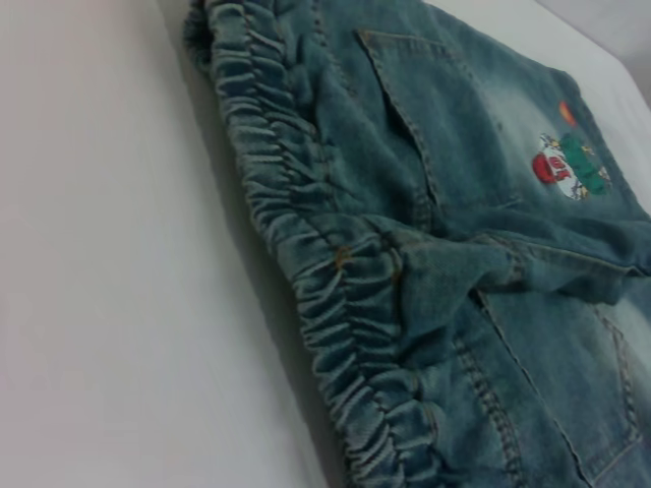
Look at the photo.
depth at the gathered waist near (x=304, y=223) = 0.269 meters
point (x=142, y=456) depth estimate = 0.205 meters
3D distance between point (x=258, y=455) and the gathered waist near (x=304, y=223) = 0.097 meters
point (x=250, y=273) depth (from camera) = 0.267 meters
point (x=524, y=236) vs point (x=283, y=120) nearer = point (x=283, y=120)
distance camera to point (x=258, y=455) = 0.233 meters
